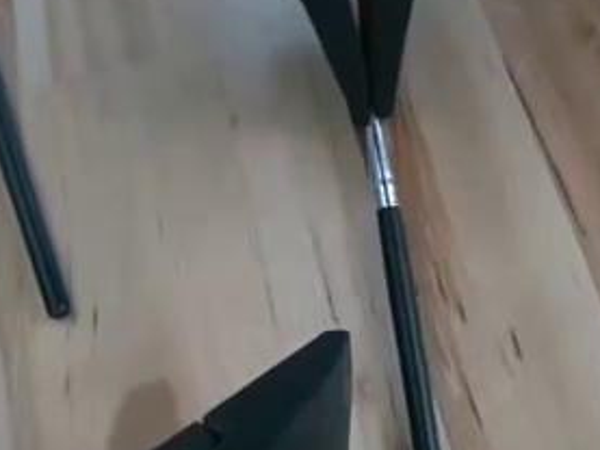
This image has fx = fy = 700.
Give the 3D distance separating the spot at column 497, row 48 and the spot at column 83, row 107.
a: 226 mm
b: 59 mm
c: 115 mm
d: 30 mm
c
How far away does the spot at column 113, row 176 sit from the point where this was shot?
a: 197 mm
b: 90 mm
a
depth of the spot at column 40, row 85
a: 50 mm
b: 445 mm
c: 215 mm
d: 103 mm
c
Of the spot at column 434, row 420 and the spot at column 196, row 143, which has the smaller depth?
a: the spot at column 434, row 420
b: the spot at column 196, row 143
a
